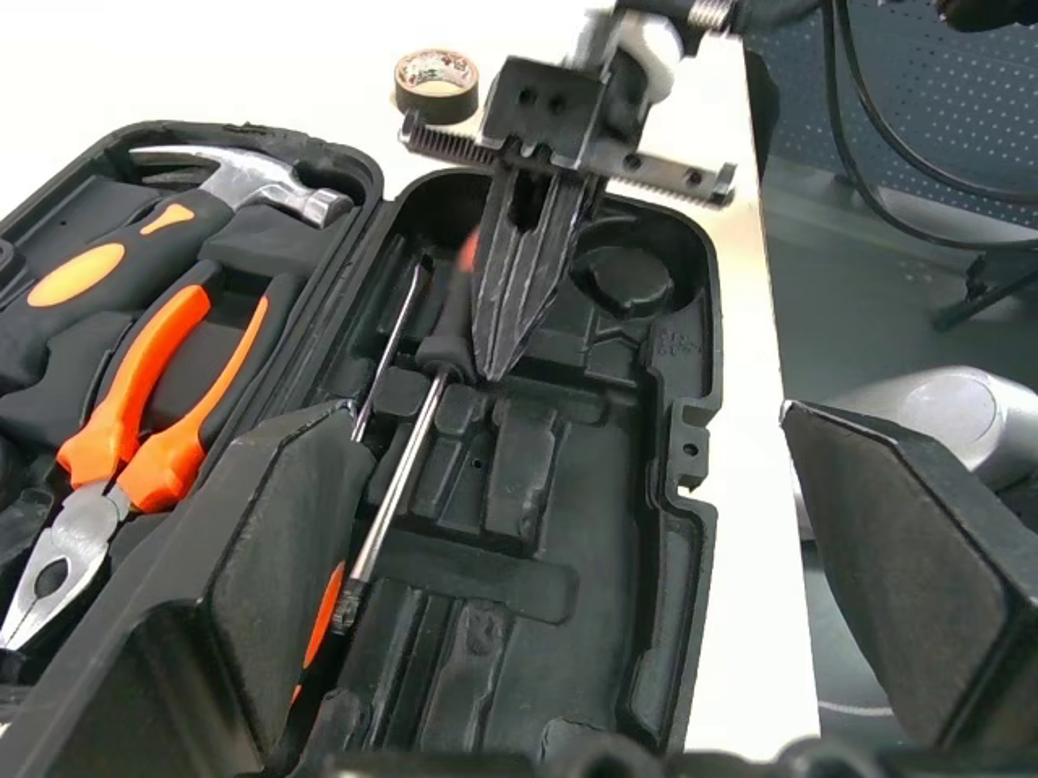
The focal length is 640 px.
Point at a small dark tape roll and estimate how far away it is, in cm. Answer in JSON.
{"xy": [438, 81], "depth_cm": 35.6}
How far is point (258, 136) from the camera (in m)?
0.291
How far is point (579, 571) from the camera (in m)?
0.206
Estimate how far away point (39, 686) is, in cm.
5.3
